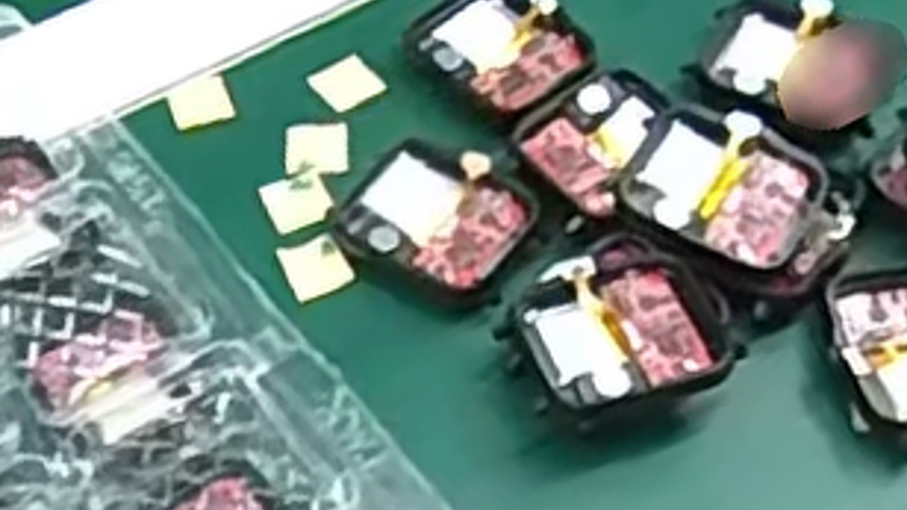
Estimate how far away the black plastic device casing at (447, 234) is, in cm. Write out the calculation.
Edge pixels: (359, 181), (499, 286)
True span ~ 4.3 cm
Span in the image = sqrt((499 - 359)**2 + (286 - 181)**2) = 175 px
Focal length ~ 1650 px
Distance from the camera = focal length * true span / span in the image = 1650 * 4.3 / 175 = 40.5 cm
